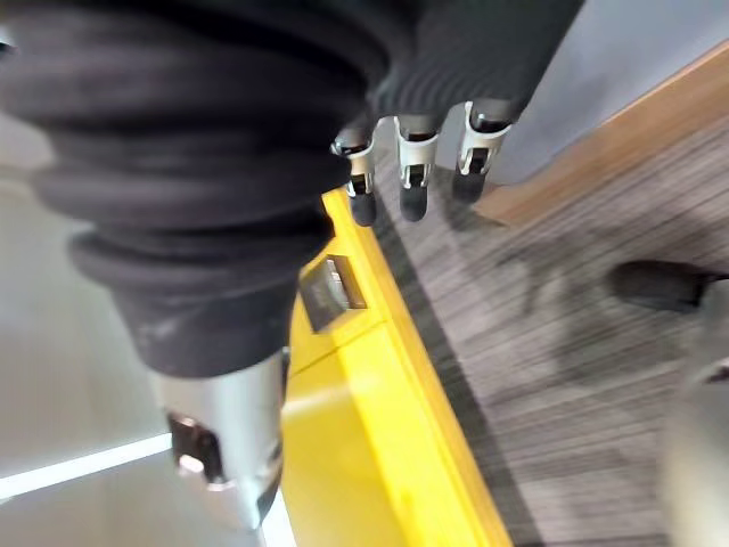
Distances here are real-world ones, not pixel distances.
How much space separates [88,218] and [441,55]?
0.261 feet

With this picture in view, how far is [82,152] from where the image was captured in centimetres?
6.0

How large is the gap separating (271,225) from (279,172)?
0.058 feet

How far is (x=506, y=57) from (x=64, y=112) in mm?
109

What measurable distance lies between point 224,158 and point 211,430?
0.113 metres

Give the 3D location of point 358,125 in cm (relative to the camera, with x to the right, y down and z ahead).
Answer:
(0.5, -7.2, 16.0)

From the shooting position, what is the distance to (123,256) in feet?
0.312

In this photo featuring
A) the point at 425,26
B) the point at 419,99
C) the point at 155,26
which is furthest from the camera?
the point at 419,99

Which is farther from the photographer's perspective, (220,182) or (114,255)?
(114,255)

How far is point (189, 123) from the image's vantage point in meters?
0.057

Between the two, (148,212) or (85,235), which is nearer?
(148,212)

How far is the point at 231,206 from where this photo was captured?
68mm

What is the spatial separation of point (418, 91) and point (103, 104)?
0.068 metres

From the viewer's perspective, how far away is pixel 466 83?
0.312 feet

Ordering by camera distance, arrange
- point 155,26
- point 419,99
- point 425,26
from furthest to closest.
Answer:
point 419,99, point 425,26, point 155,26

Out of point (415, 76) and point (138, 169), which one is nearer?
point (138, 169)

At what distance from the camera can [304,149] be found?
0.071 meters

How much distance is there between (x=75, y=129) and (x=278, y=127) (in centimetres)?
3.2

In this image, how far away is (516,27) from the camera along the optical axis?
0.131 meters

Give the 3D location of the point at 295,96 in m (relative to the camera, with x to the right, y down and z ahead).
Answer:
(-0.009, -0.034, 0.063)

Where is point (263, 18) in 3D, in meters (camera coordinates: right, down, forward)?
(-0.012, -0.040, 0.054)

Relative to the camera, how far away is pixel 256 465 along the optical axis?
6.34 inches

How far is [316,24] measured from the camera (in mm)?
57
